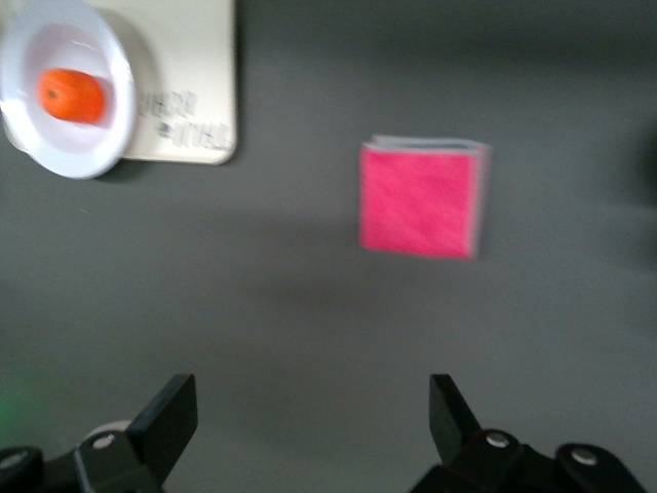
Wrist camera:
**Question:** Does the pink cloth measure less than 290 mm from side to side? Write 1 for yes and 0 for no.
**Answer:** 1

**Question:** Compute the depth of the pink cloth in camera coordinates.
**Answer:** Roughly 417 mm

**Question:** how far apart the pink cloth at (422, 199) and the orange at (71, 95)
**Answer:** Roughly 446 mm

